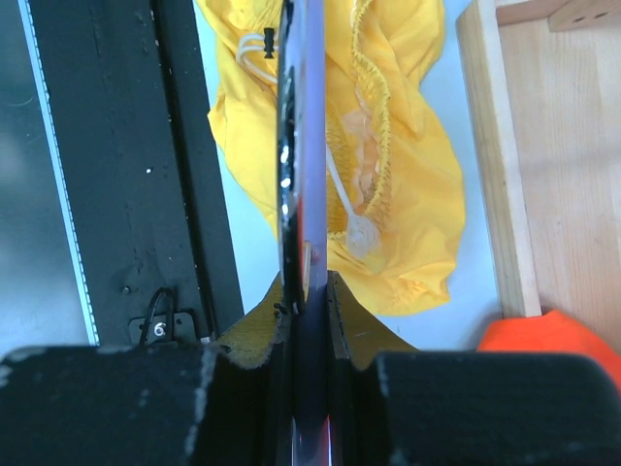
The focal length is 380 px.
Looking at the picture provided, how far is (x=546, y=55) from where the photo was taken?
0.391m

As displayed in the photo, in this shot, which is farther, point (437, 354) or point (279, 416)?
point (279, 416)

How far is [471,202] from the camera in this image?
0.408 metres

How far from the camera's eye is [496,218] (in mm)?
388

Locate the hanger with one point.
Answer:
(304,146)

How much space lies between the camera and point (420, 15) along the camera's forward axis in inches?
13.62

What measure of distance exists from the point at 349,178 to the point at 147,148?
0.711ft

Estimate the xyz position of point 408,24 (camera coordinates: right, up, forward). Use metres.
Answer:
(0.087, 0.194, 0.346)

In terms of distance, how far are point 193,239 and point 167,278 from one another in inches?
1.96

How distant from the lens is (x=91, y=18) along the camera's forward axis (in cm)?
38.0

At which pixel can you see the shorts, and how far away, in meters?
(408, 193), 0.366 meters

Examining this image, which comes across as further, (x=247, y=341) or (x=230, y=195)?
(x=230, y=195)

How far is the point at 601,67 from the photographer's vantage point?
393mm

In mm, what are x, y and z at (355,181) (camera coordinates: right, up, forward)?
(37, 49, 342)

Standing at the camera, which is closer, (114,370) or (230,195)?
(114,370)

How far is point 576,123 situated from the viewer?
39.9 centimetres

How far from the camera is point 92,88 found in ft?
1.266

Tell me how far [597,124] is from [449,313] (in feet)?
0.835

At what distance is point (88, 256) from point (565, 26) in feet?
1.785
